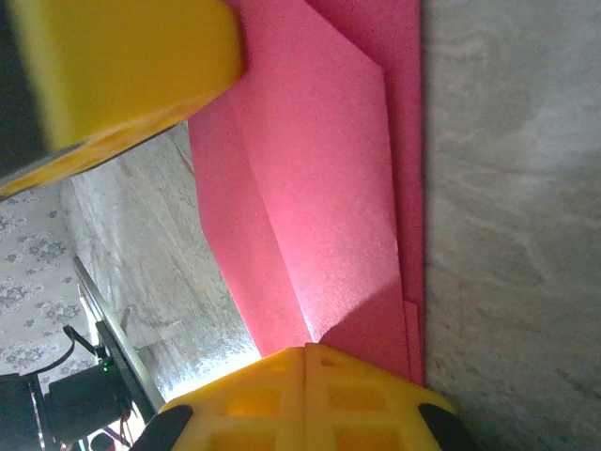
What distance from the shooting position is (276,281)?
0.336ft

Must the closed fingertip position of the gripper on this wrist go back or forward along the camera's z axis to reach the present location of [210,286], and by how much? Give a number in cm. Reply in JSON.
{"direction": "forward", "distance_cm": 5.2}

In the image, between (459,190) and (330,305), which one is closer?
(459,190)

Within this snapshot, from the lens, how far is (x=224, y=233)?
0.12 metres

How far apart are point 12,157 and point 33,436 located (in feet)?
1.23

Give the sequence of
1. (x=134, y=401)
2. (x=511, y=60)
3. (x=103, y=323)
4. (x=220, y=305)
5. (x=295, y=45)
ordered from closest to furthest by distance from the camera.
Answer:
1. (x=511, y=60)
2. (x=295, y=45)
3. (x=220, y=305)
4. (x=134, y=401)
5. (x=103, y=323)

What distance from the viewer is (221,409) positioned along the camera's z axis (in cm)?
6.5

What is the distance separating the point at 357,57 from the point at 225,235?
0.07 meters

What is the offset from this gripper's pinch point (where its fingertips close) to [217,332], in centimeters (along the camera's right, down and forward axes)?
(-3.6, 0.8, 5.7)

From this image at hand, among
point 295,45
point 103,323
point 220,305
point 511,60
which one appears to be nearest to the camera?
point 511,60

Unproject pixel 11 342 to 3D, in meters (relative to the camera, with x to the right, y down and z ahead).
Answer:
(-0.469, 0.188, 0.587)

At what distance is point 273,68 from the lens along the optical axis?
0.08 m

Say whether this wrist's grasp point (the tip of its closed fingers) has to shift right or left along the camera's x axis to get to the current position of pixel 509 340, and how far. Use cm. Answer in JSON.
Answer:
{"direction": "right", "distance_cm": 3.1}

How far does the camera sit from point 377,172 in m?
0.07

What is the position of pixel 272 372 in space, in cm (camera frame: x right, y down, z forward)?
(-0.6, 3.1, 7.6)

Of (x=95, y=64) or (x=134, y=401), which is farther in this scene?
(x=134, y=401)

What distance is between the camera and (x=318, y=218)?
0.262 feet

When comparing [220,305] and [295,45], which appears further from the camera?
[220,305]

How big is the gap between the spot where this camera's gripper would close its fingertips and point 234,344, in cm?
5.5

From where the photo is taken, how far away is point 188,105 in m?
0.08

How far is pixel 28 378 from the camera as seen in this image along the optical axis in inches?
13.85

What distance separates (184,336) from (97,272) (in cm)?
27.1

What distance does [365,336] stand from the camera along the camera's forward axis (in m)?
0.08

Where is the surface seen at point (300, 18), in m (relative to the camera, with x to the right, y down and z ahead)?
(0.000, -0.039, 0.068)

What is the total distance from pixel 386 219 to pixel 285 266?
0.04 metres

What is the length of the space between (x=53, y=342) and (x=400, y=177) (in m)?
0.75

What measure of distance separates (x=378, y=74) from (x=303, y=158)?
0.080ft
